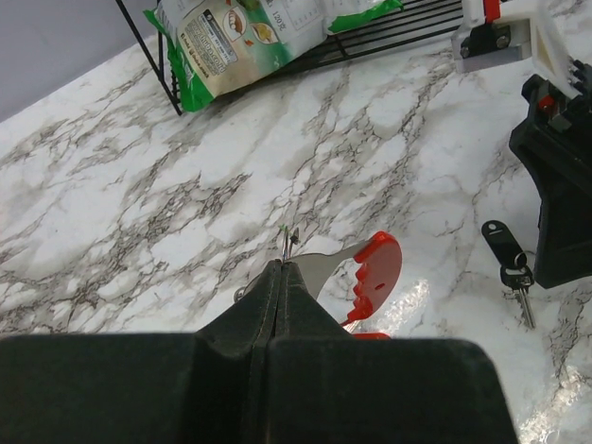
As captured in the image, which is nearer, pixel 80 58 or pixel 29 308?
pixel 29 308

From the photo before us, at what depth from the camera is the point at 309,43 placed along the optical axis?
1.355 ft

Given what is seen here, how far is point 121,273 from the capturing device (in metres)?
0.35

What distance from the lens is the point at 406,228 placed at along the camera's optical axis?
332 millimetres

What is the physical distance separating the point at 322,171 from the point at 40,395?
35.7 cm

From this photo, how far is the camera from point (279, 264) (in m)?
0.14

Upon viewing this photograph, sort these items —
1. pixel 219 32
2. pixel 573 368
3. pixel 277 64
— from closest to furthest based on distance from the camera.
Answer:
pixel 573 368 → pixel 219 32 → pixel 277 64

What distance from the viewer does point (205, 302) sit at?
1.061 feet

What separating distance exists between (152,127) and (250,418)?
44.8 centimetres

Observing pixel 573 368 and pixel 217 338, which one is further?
pixel 573 368

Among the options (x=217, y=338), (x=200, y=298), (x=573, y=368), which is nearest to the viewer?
(x=217, y=338)

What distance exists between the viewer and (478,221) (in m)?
0.32

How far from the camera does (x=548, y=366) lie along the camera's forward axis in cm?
26.0

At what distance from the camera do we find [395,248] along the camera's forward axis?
0.635ft

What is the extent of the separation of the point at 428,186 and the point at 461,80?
0.15m

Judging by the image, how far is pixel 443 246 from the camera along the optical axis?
0.32 meters

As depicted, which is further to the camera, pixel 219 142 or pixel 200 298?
pixel 219 142

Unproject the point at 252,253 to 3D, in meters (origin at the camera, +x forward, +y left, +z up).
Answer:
(0.341, 0.040, -0.029)

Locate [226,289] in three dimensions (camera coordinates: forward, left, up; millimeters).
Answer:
(327, 61, -60)

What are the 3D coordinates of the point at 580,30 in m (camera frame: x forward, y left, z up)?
(0.428, -0.333, 0.224)

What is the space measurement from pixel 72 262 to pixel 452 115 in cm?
41.8

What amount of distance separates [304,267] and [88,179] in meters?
0.36

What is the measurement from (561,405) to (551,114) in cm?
19.6
